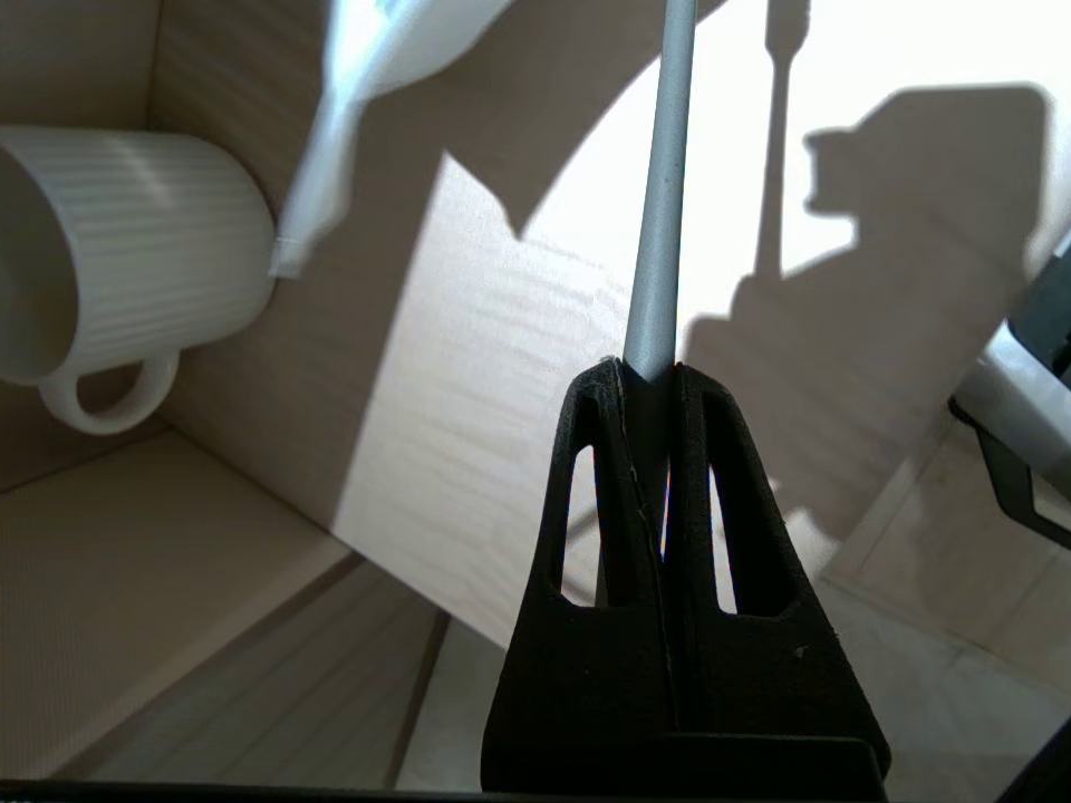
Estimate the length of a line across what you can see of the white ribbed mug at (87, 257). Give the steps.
Real size: about 11.9 cm
Endpoints: (78, 428), (95, 130)
Size in the image = sqrt((95 - 78)^2 + (428 - 130)^2) = 298 px
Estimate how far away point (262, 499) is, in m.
0.37
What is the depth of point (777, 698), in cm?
7.5
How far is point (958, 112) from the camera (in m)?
0.21
